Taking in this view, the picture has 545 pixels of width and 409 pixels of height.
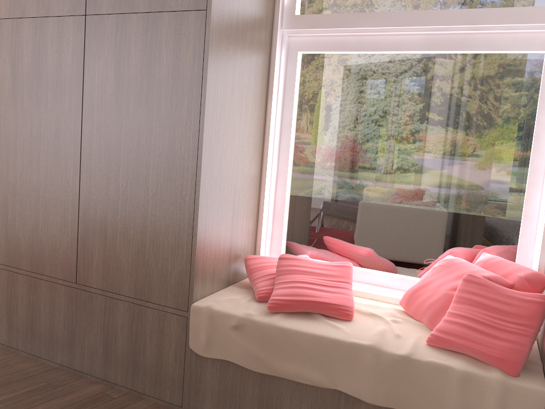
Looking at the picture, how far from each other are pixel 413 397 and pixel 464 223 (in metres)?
0.93

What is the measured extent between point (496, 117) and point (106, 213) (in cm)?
190

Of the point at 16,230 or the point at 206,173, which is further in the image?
the point at 16,230

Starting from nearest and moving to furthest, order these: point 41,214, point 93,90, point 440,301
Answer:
point 440,301, point 93,90, point 41,214

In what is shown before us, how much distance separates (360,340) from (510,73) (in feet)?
4.56

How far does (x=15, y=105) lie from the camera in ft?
8.48

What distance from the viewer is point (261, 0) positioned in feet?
7.97

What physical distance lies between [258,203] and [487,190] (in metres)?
1.15

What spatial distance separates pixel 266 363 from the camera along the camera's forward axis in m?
2.04

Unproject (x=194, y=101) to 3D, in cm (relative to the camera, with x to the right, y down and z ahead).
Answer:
(-34, -44, 212)

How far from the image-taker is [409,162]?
246 centimetres

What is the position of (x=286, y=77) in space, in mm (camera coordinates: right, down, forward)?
(77, -695, 2680)

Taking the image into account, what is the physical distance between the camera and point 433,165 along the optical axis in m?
2.42

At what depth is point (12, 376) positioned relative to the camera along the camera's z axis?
8.14 feet

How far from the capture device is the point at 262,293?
7.43ft

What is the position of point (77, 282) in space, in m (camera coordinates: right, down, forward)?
(-0.99, 0.40, 2.49)

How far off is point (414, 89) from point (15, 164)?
6.93ft

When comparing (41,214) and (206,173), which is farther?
(41,214)

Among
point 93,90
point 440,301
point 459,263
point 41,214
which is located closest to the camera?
point 440,301

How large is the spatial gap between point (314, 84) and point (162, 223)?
110cm

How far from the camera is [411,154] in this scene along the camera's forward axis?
2453mm

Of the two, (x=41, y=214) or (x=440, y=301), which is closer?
(x=440, y=301)

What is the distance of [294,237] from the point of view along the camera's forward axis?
9.05 feet
